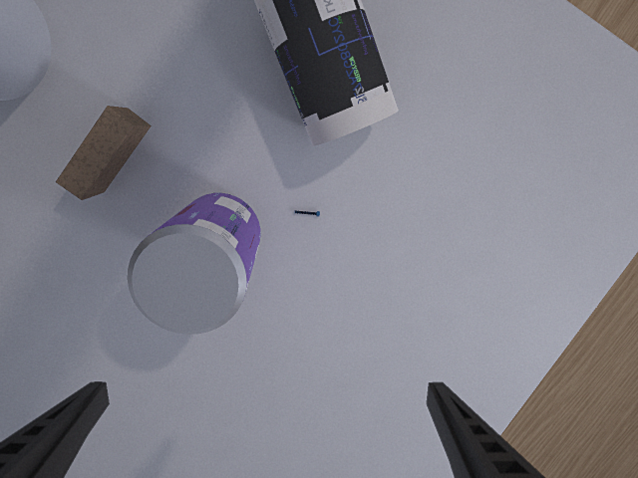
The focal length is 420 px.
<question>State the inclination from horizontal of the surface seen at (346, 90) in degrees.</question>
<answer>2°</answer>
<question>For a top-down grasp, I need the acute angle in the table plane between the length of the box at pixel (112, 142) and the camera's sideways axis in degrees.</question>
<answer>51°</answer>
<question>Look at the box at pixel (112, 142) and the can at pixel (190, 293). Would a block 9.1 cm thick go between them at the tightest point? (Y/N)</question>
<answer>N</answer>
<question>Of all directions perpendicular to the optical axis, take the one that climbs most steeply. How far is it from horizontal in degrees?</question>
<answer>15°</answer>
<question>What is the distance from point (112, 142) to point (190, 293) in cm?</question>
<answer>13.2 cm</answer>
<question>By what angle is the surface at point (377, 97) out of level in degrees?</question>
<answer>32°</answer>
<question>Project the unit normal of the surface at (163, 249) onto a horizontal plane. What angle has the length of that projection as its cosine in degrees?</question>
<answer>90°</answer>
